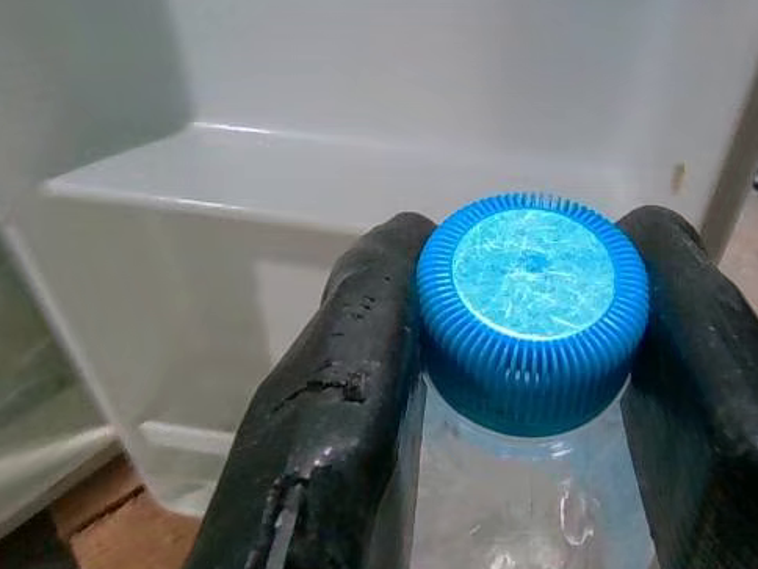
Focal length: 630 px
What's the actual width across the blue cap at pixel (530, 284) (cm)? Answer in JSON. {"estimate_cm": 2.7}
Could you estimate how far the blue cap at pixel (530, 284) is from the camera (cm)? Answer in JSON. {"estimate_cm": 7.8}
